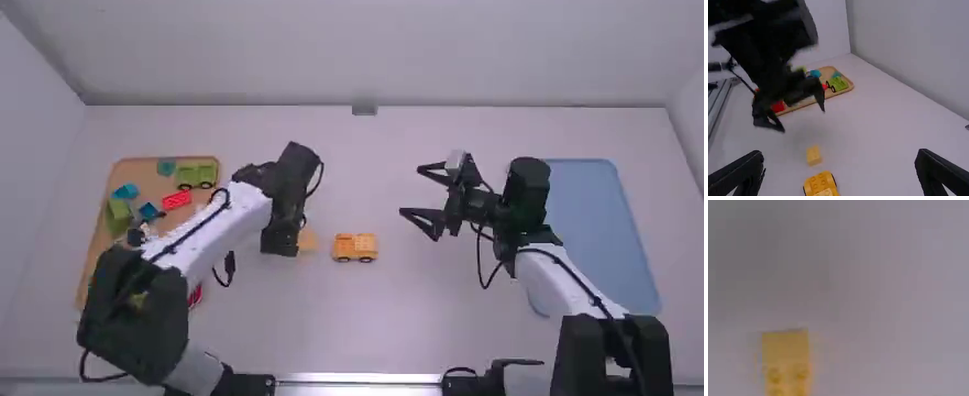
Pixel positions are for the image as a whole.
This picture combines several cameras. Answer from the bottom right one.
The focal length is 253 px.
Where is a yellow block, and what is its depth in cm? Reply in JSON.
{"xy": [786, 367], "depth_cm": 16.7}
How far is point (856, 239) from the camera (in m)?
0.167
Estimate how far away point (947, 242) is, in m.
0.182
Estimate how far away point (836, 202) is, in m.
0.157
